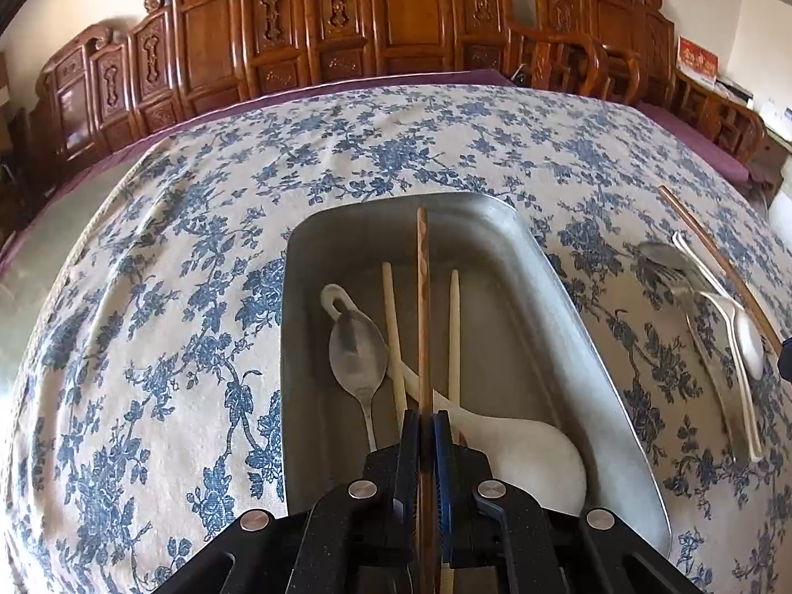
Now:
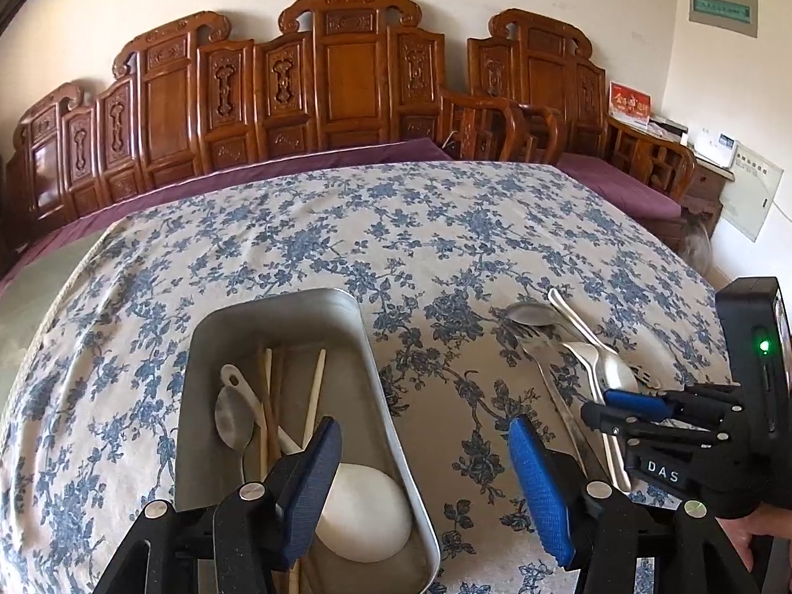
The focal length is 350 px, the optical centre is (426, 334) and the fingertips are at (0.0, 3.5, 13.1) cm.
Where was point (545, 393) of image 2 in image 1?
[690, 343]
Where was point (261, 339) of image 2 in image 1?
[372, 254]
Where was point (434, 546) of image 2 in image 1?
[661, 523]
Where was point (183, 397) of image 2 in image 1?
[269, 328]
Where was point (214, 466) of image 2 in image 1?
[323, 425]
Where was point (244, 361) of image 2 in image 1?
[348, 282]
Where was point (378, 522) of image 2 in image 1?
[565, 492]
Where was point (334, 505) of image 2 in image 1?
[519, 477]
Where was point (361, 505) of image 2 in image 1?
[549, 474]
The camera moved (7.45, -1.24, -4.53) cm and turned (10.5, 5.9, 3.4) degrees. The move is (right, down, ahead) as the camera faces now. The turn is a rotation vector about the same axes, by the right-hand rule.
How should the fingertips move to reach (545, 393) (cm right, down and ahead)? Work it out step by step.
Same point in image 1: (690, 343)
Lens distortion: too large to triangulate
Estimated depth ≈ 25.5 cm
Right of the camera ≈ 9.1 cm
Down from the camera ≈ 4.5 cm
Offset = (right, down, depth) − fingertips = (9.1, 4.5, 25.5) − (0.0, 3.5, 13.1) = (9.1, 1.0, 12.4) cm
Between the fingers? no
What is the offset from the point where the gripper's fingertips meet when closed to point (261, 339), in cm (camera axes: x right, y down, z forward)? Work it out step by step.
Same point in image 1: (372, 254)
Lens distortion: too large to triangulate
Estimated depth ≈ 25.0 cm
Right of the camera ≈ -12.8 cm
Down from the camera ≈ 0.4 cm
Offset = (right, down, depth) − fingertips = (-12.8, 0.4, 25.0) − (0.0, 3.5, 13.1) = (-12.8, -3.1, 11.9) cm
Between the fingers? no
